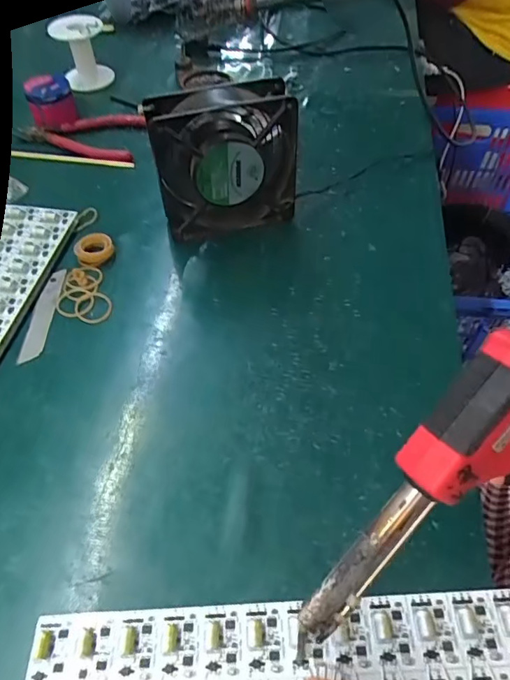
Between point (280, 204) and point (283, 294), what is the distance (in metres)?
0.097

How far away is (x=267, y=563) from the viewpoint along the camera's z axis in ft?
0.950

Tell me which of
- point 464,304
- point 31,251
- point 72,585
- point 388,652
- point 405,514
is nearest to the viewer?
point 405,514

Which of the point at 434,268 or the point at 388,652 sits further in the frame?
the point at 434,268

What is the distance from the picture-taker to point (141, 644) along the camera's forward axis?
0.868ft

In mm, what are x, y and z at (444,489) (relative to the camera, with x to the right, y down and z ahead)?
(83, 66, 218)

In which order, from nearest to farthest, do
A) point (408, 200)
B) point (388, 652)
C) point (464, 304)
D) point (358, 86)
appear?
point (388, 652) → point (408, 200) → point (358, 86) → point (464, 304)

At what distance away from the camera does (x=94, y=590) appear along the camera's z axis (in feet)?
0.930

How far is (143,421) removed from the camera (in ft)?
1.147

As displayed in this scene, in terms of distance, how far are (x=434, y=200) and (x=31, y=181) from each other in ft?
1.357

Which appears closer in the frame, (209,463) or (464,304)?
(209,463)

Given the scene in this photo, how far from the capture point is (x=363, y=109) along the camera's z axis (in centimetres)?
60.8

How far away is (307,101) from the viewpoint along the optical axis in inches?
23.91

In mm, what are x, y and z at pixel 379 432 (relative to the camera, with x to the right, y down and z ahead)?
(85, 63, 340)

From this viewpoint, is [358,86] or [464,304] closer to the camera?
[358,86]

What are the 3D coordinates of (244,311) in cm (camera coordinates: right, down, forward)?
(-0.8, -2.3, 41.1)

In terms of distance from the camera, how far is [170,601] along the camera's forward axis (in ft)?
0.914

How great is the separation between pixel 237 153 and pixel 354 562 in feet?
1.056

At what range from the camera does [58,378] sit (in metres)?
0.372

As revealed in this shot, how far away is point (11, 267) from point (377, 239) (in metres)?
0.325

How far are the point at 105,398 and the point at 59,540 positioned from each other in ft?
0.325

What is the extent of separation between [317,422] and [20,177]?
0.409m

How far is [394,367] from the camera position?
36.9 cm
